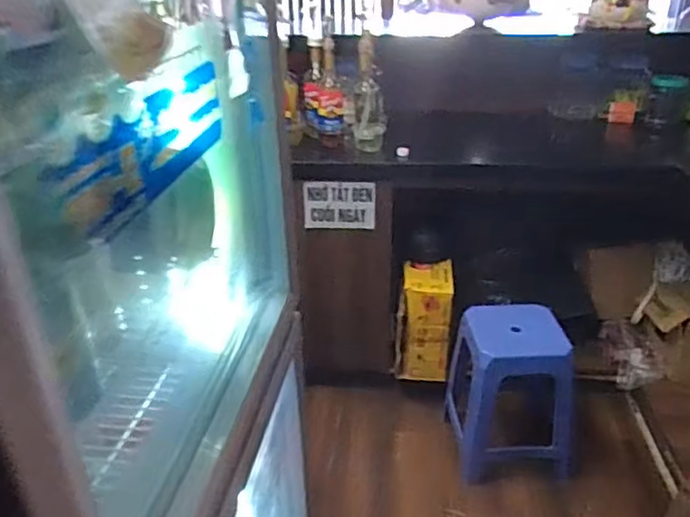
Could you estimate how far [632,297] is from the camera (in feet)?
6.946

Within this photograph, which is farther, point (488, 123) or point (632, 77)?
point (488, 123)

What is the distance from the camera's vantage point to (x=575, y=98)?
2.120 meters

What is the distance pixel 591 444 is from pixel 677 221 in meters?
0.796

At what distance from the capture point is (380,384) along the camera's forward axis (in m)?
2.337

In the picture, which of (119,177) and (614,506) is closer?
(119,177)

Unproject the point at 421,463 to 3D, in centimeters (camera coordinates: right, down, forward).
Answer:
(22.6, 60.6, 184.9)

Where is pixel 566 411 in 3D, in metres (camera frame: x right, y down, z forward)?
(0.595, 0.410, 1.681)

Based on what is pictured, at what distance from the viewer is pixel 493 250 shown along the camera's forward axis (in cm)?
238.3

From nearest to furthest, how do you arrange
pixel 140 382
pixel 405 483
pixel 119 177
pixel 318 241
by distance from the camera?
pixel 119 177
pixel 140 382
pixel 405 483
pixel 318 241

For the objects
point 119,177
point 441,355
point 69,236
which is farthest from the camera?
point 441,355

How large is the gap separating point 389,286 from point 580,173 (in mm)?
787

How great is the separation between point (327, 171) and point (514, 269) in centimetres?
85.0

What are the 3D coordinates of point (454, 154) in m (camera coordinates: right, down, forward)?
(0.402, -0.381, 2.293)

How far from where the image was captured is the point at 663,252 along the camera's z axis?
212.3cm

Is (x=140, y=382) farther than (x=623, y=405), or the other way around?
(x=623, y=405)

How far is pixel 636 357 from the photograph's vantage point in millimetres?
2028

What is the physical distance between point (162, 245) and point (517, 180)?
176.0 cm

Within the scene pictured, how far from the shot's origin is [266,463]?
3.595ft

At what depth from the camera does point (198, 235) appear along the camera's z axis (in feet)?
2.637

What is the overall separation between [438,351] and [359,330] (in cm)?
42.1

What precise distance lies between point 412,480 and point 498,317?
0.529m

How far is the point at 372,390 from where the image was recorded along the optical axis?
2.346 m
